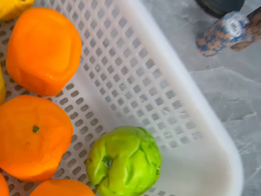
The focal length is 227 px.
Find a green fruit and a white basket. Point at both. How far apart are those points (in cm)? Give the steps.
Green fruit: pixel (124, 162), depth ≈ 19.2 cm
White basket: pixel (226, 164), depth ≈ 18.9 cm
Difference across the image ≈ 8.5 cm
Depth difference = 19.2 - 18.9 = 0.3 cm
Distance = √(difference across the image² + depth difference²) = √(8.5² + 0.3²) = 8.5 cm
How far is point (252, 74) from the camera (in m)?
0.381
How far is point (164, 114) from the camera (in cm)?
21.4
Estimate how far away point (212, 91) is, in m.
0.344
